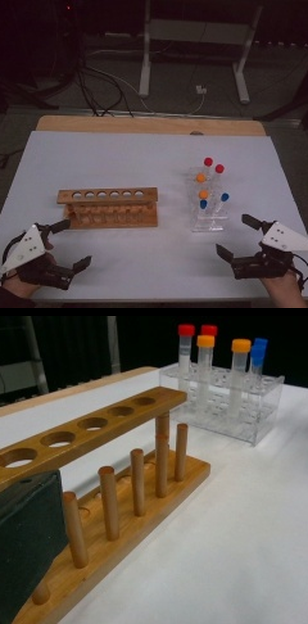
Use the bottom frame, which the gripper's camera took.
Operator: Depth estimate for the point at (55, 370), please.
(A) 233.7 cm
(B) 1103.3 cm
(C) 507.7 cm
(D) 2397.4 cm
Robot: A
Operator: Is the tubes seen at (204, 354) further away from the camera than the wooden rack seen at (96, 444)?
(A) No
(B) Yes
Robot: B
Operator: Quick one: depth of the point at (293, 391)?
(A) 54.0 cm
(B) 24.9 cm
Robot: A
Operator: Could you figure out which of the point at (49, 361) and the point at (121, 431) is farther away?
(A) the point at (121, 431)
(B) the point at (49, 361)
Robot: B
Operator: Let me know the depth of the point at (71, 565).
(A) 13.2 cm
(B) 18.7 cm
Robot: B
